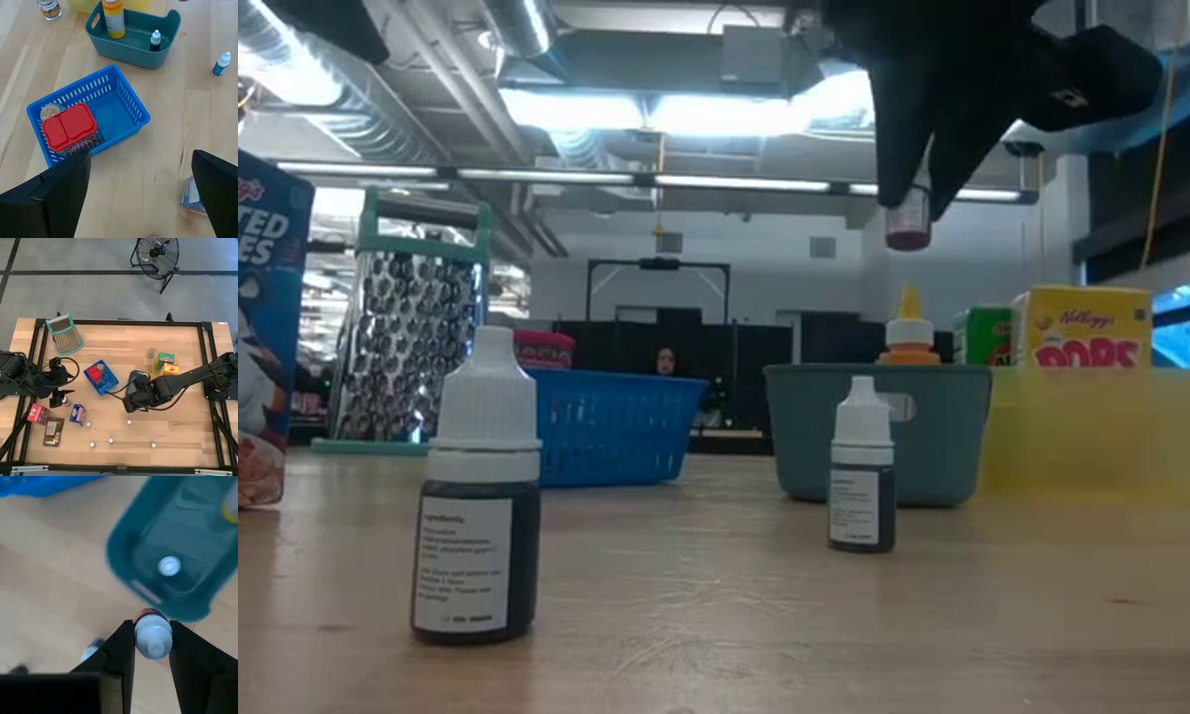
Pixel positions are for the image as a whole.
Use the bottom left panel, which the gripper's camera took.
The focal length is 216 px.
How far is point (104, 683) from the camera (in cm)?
3.9
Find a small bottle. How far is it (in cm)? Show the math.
Pixel: (153, 636)
Edge pixels: (153, 614), (153, 659)
Size in pixels = 659 - 614 = 45 px
Actual size: about 2.0 cm
Depth = focal length * actual size / size in pixels = 216 * 2.0 / 45 = 9.6 cm
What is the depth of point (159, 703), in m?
0.249
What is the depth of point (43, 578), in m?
0.255
